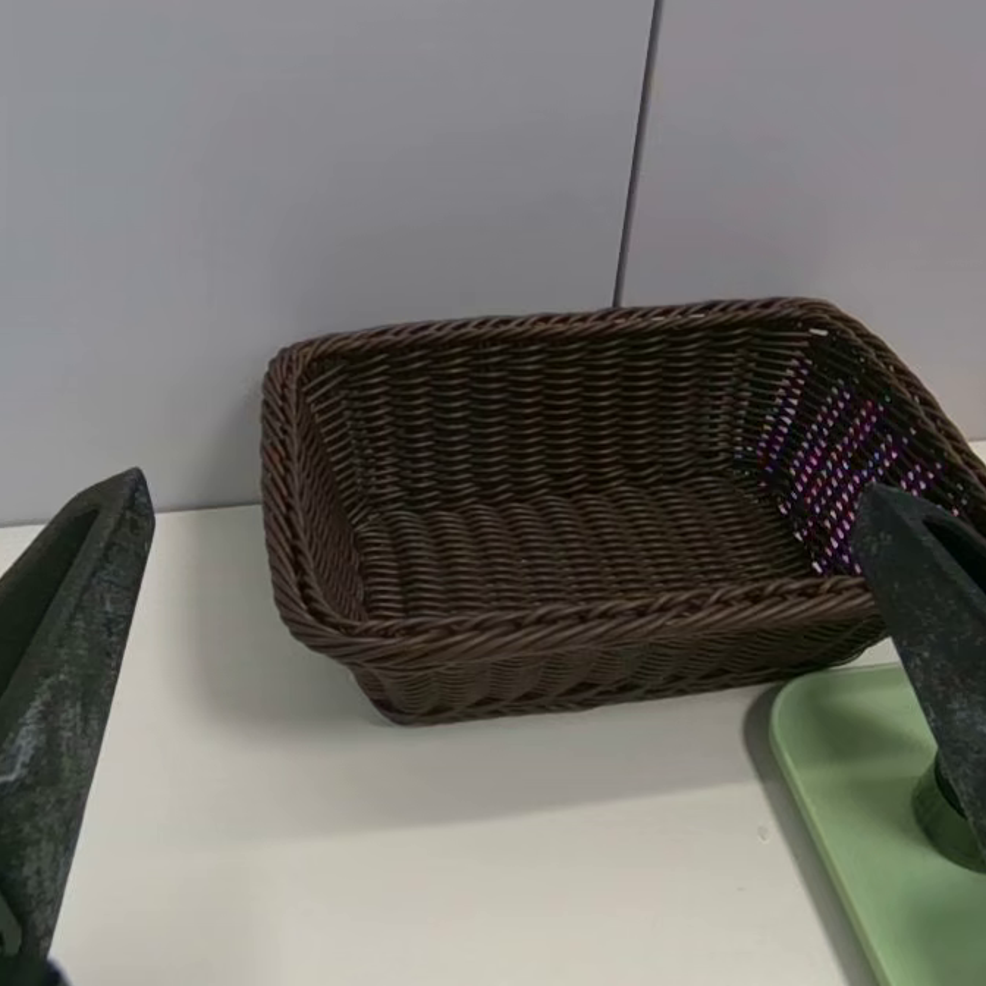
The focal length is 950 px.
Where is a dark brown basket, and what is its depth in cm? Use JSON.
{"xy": [568, 481], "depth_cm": 51.6}
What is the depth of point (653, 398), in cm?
49.6
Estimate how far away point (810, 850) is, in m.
0.376
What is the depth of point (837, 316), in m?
0.472
